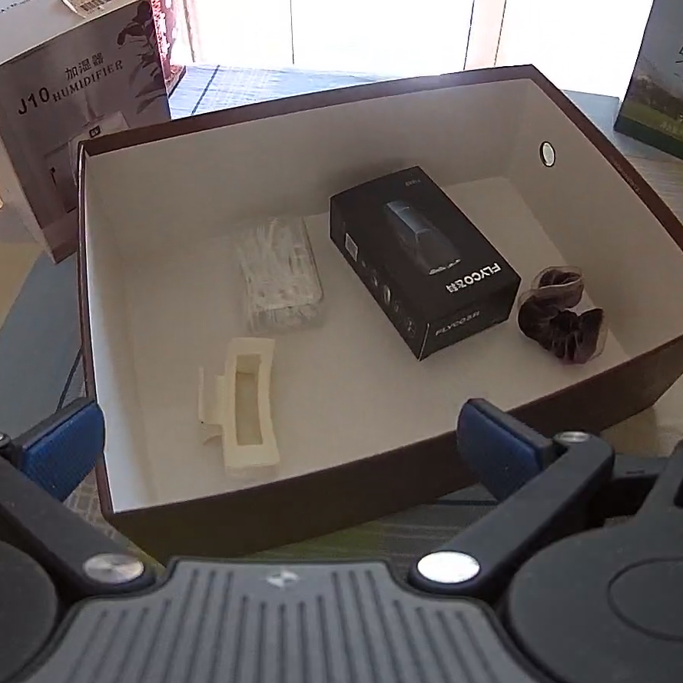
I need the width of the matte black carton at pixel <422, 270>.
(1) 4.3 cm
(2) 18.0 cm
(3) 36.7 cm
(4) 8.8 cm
4
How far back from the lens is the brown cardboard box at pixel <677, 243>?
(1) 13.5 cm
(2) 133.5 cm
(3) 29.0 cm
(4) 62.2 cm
3
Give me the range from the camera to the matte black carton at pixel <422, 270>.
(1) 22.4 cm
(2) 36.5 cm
2
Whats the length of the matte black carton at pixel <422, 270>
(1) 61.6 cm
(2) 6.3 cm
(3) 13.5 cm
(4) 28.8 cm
3
